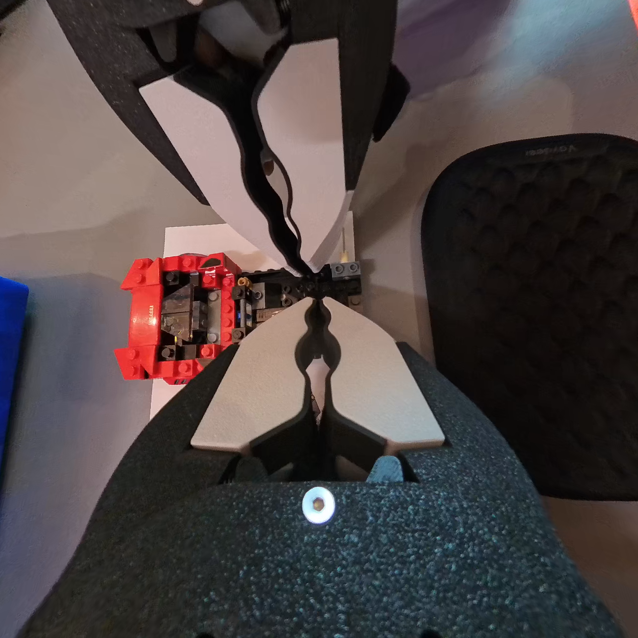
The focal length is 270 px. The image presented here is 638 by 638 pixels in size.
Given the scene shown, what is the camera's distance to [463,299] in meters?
0.136

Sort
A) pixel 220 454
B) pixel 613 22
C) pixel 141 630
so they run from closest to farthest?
1. pixel 141 630
2. pixel 220 454
3. pixel 613 22

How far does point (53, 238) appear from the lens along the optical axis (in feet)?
0.655

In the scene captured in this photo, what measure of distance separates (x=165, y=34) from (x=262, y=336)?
0.090m

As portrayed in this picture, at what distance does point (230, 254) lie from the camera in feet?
0.578

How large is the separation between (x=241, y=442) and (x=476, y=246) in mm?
142

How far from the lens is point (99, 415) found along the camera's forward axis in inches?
6.59

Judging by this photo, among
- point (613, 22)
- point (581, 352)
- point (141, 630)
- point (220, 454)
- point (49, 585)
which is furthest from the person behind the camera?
point (613, 22)

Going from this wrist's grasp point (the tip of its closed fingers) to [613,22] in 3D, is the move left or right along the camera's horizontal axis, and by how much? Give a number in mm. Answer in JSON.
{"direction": "right", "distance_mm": 192}

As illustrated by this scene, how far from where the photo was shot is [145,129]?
9.2cm

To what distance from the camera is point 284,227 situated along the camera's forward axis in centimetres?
12.8

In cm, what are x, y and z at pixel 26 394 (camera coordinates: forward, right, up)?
(17.6, -19.3, -5.0)

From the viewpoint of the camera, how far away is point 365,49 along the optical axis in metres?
0.068

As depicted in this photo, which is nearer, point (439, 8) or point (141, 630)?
point (141, 630)

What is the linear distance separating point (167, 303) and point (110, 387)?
7.9 cm

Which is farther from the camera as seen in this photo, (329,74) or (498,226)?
(498,226)

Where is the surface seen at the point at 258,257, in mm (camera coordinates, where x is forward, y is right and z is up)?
(174, -40, 40)

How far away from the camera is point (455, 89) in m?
0.181

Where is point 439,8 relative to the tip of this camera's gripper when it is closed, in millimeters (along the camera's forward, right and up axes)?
(51, 88, 218)

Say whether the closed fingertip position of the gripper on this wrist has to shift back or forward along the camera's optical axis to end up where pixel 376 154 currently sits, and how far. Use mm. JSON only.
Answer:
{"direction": "forward", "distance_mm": 34}

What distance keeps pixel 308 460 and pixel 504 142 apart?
22.5 centimetres

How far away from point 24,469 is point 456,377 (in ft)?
0.859

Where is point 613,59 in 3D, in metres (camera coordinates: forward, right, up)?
(0.169, 0.186, 0.164)

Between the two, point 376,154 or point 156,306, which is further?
point 376,154

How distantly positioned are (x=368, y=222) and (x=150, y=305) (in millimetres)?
135

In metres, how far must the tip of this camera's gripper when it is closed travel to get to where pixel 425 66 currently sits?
0.189

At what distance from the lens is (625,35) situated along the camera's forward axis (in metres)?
0.171
